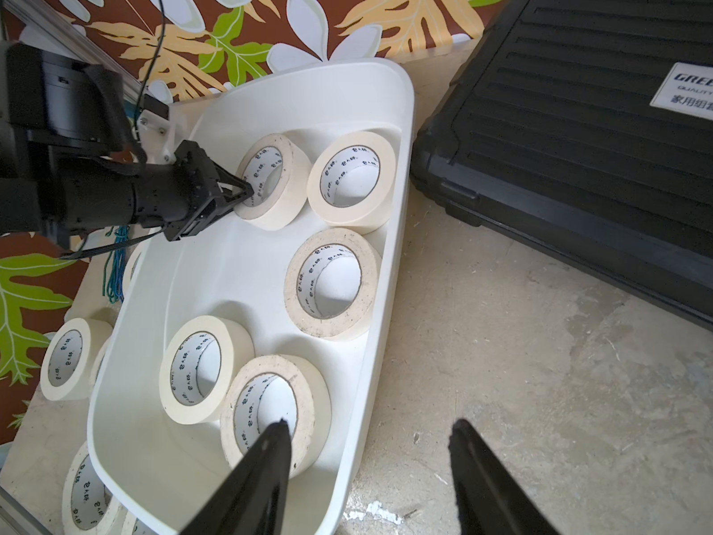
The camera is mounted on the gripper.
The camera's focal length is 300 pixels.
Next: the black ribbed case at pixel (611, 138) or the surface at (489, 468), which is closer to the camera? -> the surface at (489, 468)
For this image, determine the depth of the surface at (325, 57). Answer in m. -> roughly 0.514 m
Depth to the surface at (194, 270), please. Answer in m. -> roughly 0.435 m
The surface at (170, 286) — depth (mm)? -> roughly 410 mm
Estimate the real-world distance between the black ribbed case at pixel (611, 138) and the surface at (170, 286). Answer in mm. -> roughly 495 mm
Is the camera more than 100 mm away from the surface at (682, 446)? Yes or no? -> yes
